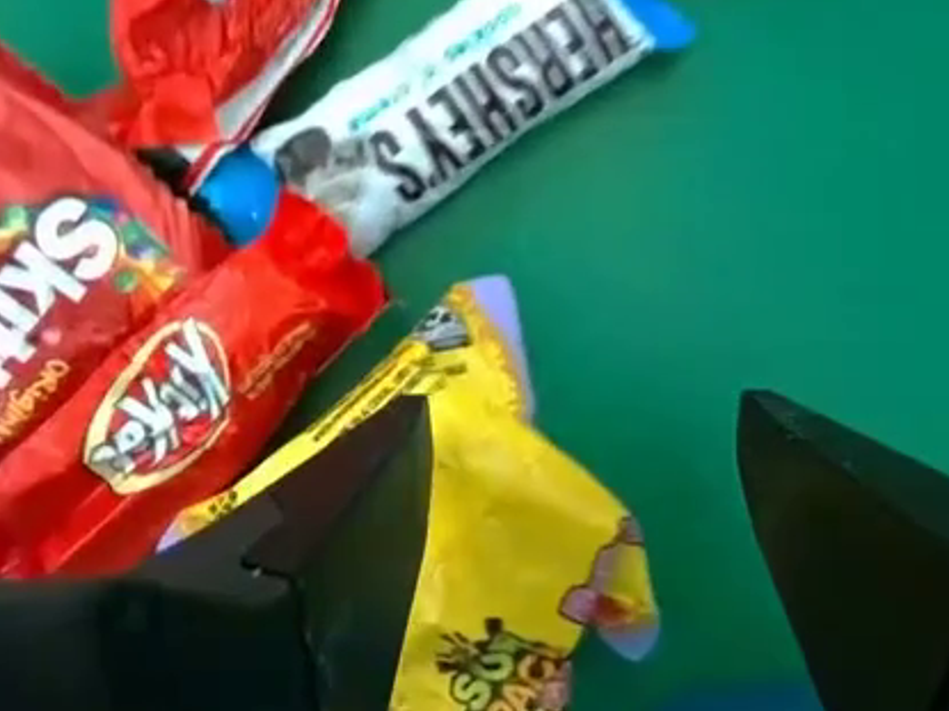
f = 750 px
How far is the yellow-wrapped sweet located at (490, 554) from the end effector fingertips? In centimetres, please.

2.1 centimetres, roughly.

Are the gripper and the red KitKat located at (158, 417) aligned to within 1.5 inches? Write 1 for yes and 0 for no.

0

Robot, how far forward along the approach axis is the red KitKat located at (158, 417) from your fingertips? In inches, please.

0.5 inches in the pointing direction.

